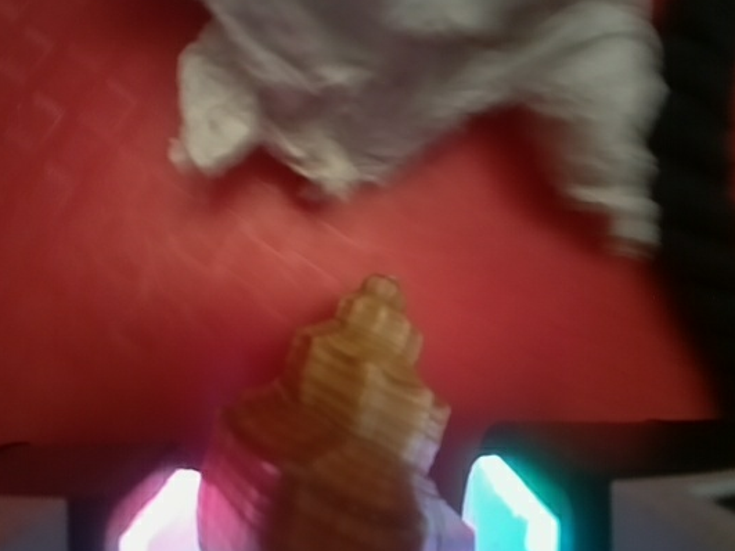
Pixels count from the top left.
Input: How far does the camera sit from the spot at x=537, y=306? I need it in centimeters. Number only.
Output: 10.0
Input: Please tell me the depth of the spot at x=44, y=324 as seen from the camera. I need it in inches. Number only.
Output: 3.0
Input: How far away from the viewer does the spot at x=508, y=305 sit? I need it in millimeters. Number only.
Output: 98
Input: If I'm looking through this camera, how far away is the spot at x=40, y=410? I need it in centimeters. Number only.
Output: 7.5
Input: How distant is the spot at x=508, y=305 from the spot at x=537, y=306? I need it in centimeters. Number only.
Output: 0.7
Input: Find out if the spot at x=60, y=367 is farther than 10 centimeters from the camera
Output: nope
